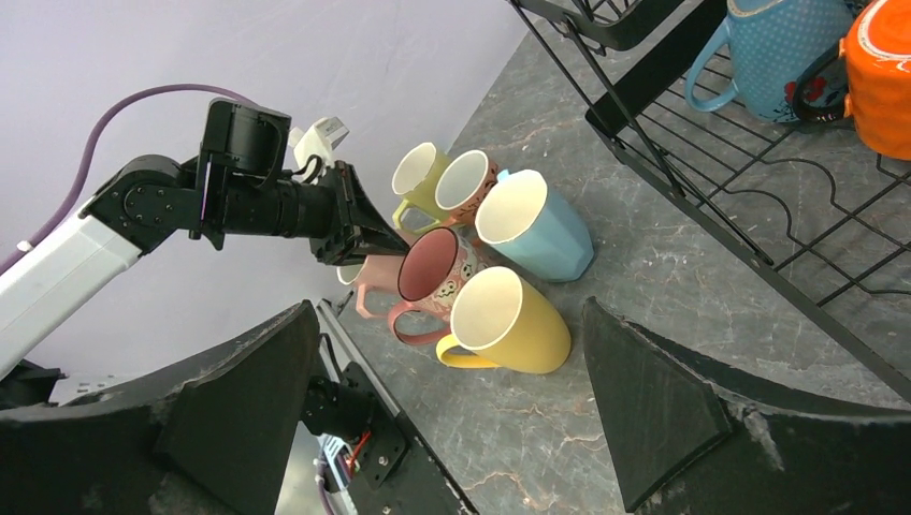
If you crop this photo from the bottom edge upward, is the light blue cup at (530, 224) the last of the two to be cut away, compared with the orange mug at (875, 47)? No
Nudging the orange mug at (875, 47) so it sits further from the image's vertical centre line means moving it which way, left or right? Right
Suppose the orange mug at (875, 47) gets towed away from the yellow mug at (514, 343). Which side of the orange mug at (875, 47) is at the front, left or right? Right
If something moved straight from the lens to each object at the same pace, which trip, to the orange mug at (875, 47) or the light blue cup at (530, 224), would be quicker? The orange mug
